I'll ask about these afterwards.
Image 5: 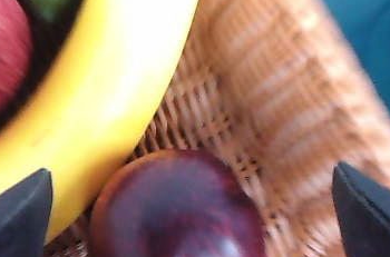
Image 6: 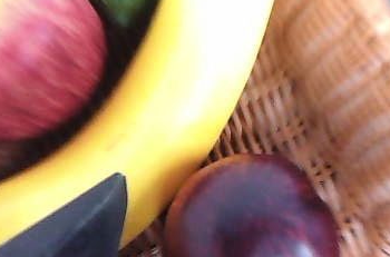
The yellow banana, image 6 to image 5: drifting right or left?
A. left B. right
A.
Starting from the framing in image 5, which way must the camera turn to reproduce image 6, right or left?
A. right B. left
B.
